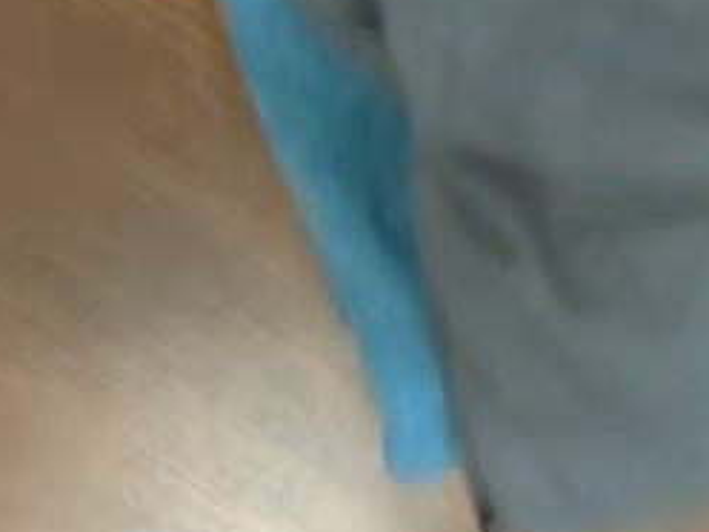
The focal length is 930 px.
1. 0.15 m — is the light-blue cloth seen at x=335, y=158 closer than that to the camera?
1) No 2) Yes
1)
2. How far back from the lens is the spot at pixel x=556, y=276?
1) 0.23 m 2) 0.16 m 3) 0.08 m 4) 0.11 m
1)
3. Give me the direct distance from the spot at pixel x=581, y=530 to the light-blue cloth seen at x=335, y=158.
1) 0.08 m 2) 0.12 m
2)
4. The spot at pixel x=275, y=464 is it farther from camera than the spot at pixel x=610, y=84?
1) No 2) Yes
2)
